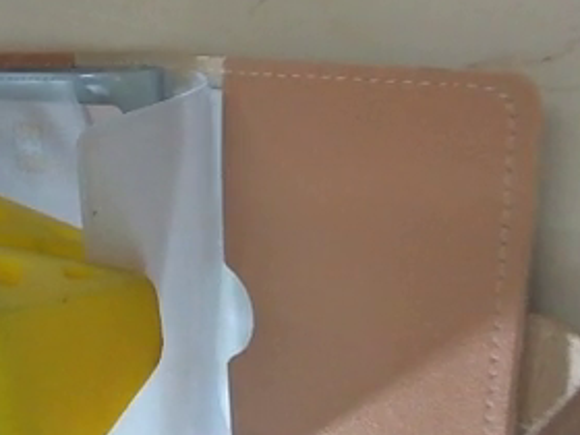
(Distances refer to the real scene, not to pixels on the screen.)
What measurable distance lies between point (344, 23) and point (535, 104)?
0.118 feet

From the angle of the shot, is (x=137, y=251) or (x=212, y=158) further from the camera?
(x=212, y=158)

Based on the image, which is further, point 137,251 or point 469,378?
point 469,378

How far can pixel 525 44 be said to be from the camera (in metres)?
0.139

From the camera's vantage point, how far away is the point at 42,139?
17.5cm

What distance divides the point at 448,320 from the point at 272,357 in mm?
38

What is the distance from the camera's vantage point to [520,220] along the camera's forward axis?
0.462 feet

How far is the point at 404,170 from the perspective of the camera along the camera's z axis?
0.483 feet

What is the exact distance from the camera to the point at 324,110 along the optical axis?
0.152 metres

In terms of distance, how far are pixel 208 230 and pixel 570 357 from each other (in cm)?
6.7

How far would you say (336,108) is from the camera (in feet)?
0.496

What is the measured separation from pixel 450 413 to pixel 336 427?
0.078ft

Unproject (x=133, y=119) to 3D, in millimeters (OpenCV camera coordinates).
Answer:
(-25, -16, 126)

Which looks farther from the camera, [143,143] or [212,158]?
[212,158]

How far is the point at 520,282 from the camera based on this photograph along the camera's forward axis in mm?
143

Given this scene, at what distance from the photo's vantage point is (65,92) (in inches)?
6.63

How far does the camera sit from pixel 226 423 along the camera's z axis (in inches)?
7.07

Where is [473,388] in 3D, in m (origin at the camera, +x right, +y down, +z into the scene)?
(0.032, 0.031, 0.153)

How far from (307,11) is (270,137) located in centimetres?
2.4

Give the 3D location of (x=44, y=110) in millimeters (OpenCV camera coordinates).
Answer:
(-54, -23, 173)
